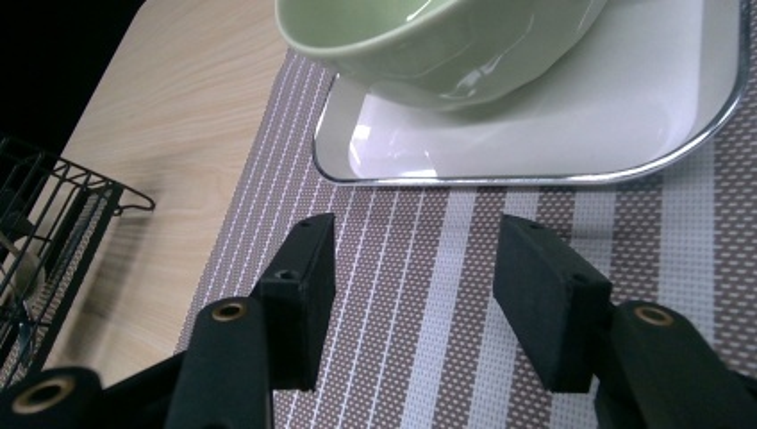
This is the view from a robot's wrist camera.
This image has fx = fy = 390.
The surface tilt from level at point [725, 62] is 50 degrees.
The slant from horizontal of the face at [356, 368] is 1 degree.
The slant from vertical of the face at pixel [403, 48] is 13 degrees.
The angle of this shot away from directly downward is 42 degrees.
